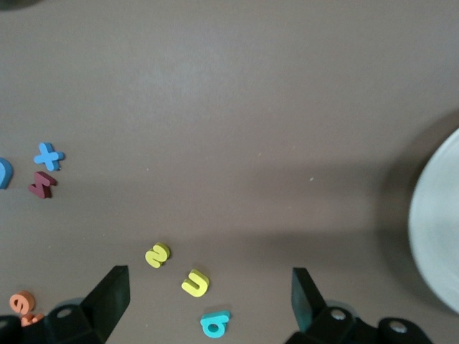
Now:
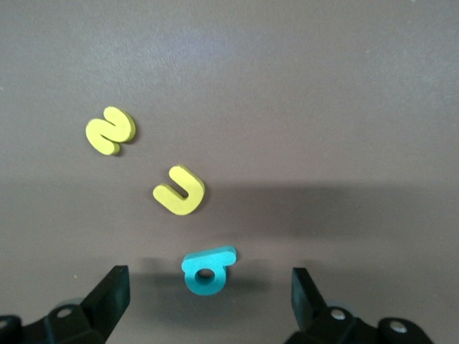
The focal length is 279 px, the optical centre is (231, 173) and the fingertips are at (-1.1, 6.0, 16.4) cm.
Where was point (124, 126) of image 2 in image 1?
[163, 254]
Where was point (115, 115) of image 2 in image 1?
[159, 249]
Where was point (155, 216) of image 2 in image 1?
[183, 298]
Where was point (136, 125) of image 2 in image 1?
[170, 250]
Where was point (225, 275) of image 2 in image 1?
[224, 327]
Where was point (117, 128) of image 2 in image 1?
[160, 255]
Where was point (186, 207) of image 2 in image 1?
[199, 292]
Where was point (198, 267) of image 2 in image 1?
[209, 323]
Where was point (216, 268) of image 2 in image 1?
[218, 324]
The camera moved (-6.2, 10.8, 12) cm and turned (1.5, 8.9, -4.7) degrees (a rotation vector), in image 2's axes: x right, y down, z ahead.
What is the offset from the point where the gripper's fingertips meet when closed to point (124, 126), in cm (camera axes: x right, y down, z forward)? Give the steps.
Same point in image 1: (163, 254)
Lens distortion: small
Without the rotation = (163, 254) rotated by (-1.5, -8.9, 4.7) degrees = (107, 259)
Shift in y = 259 - 126 = 133 px
Pixels from centre = 259 - 173 = 86 px
Depth = (focal length * move down - pixels from centre * move ahead) / shift = (279 * 10.8 - 86 * 12) / 133 = (3013.2 - 1032) / 133 = 1981.2 / 133 = 14.9 cm
Right of the camera = (x - centre x) * depth / focal length = (124 - 231) * 14.9 / 279 = -5.7 cm
Down from the camera = (y - centre y) * depth / focal length = (126 - 173) * 14.9 / 279 = -2.5 cm
Offset = (right, down, depth) - fingertips = (-5.7, -2.5, 14.9) - (-1.1, 6.0, 16.4) = (-4.6, -8.5, -1.5) cm
Between the fingers? no
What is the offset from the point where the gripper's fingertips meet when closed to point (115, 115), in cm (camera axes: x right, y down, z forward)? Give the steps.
Same point in image 1: (159, 249)
Lens distortion: small
Without the rotation = (159, 249) rotated by (-1.5, -8.9, 4.7) degrees = (103, 253)
Shift in y = 253 - 115 = 138 px
Pixels from centre = 253 - 173 = 80 px
Depth = (focal length * move down - pixels from centre * move ahead) / shift = (279 * 10.8 - 80 * 12) / 138 = (3013.2 - 960) / 138 = 2053.2 / 138 = 14.9 cm
Right of the camera = (x - centre x) * depth / focal length = (115 - 231) * 14.9 / 279 = -6.2 cm
Down from the camera = (y - centre y) * depth / focal length = (115 - 173) * 14.9 / 279 = -3.1 cm
Offset = (right, down, depth) - fingertips = (-6.2, -3.1, 14.9) - (-1.1, 6.0, 16.4) = (-5.1, -9.1, -1.5) cm
Between the fingers? no
